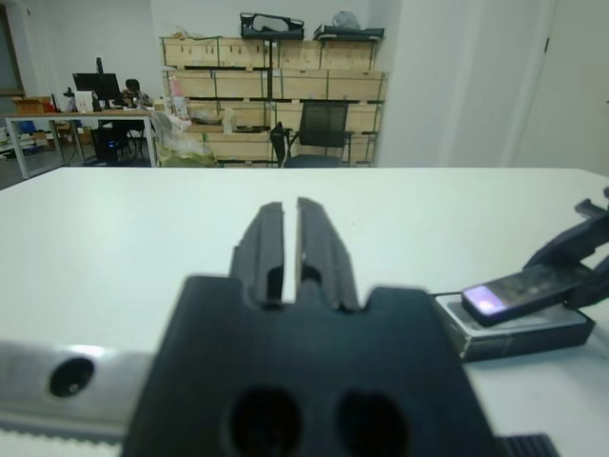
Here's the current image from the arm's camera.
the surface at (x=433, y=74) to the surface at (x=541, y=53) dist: 81.5 centimetres
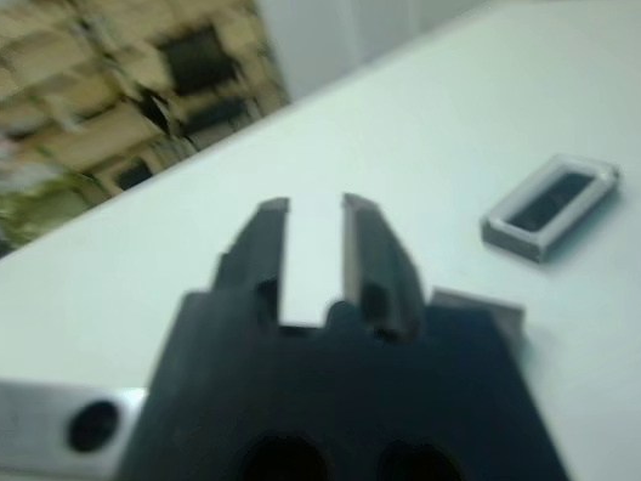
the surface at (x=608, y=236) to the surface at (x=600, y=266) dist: 3.1 centimetres
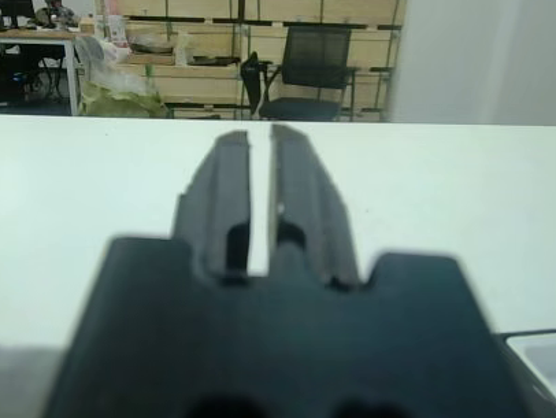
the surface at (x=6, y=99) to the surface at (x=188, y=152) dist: 342.9 centimetres
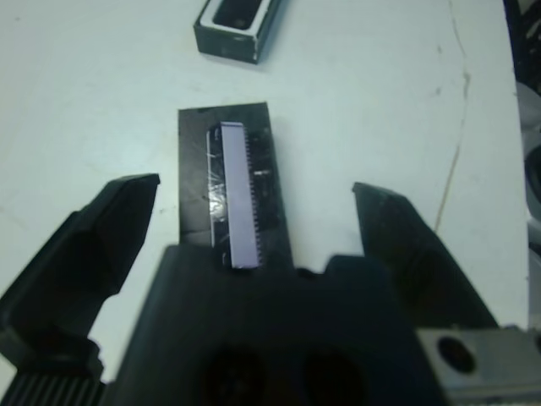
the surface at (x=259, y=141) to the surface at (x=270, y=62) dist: 9.2 centimetres
